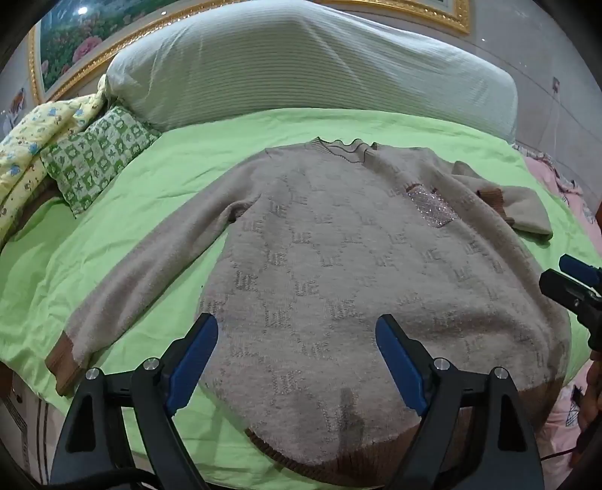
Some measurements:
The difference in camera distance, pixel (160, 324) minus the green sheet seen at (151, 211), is -13.6 centimeters.
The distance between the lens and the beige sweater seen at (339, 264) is 25.0 centimeters.
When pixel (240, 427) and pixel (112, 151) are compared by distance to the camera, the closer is pixel (240, 427).
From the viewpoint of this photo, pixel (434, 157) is 35.0 centimeters away.
